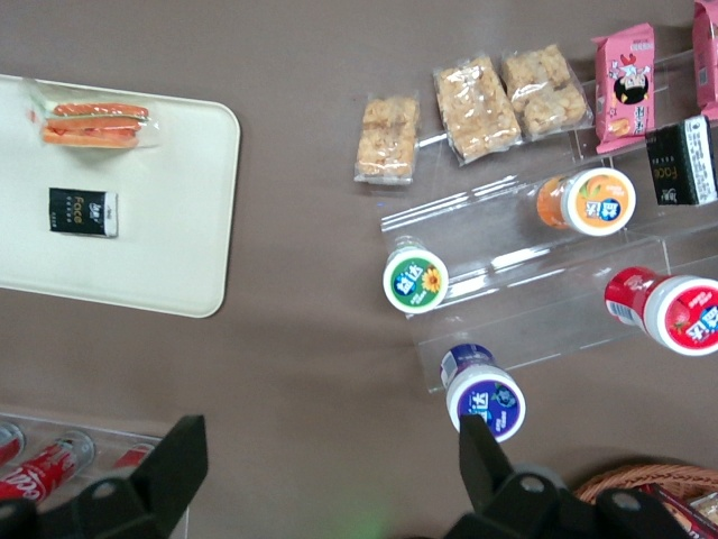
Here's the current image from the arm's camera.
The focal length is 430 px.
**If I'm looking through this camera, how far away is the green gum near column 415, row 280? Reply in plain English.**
Approximately 364 mm.

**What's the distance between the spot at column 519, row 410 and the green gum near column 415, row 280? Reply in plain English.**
That's roughly 128 mm.

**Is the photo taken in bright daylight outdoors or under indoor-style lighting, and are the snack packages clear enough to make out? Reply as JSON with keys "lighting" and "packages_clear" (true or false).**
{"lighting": "indoor-style", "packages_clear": true}

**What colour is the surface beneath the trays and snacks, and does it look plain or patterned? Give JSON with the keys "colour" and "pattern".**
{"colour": "greyish brown", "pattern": "plain"}

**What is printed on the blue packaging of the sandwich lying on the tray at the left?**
The sandwich's packaging isn't blue; it is wrapped in clear plastic.

